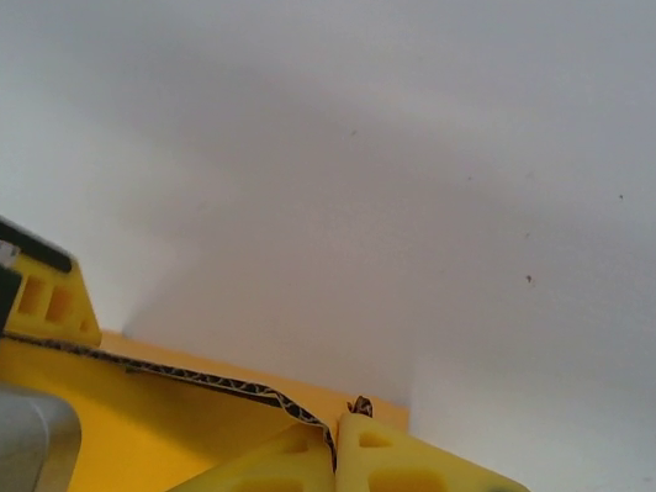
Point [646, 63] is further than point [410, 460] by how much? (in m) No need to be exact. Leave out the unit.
0.16
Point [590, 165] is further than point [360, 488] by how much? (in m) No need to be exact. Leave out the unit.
0.15
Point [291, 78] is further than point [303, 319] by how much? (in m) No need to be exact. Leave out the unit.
0.05
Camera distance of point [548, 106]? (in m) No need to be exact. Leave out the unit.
0.24
